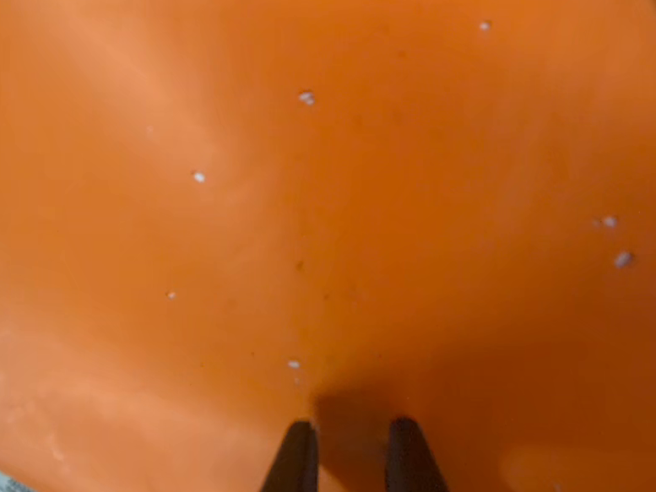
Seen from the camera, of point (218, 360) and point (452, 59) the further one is point (218, 360).
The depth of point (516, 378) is 9 centimetres.
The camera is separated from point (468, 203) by 8 centimetres.
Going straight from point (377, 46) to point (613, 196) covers 4 centimetres.
